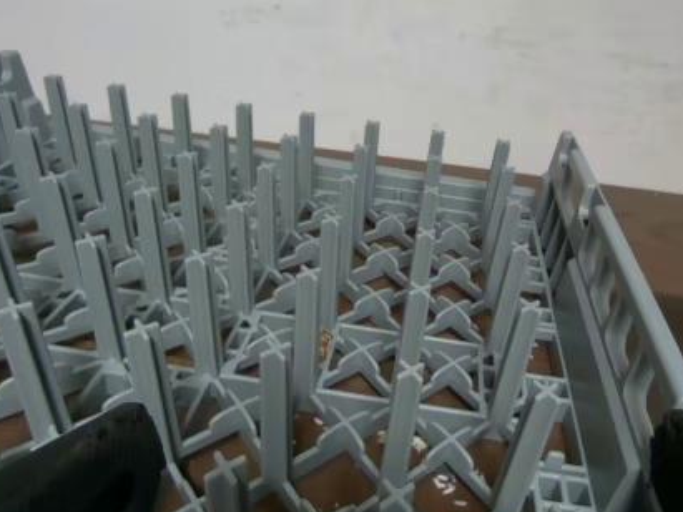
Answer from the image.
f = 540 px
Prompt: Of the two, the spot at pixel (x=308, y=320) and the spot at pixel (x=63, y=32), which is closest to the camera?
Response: the spot at pixel (x=308, y=320)

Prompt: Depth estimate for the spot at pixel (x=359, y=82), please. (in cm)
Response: 57.2 cm

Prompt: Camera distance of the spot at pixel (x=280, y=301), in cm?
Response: 36.1 cm

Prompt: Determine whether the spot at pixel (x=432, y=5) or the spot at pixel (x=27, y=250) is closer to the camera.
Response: the spot at pixel (x=27, y=250)

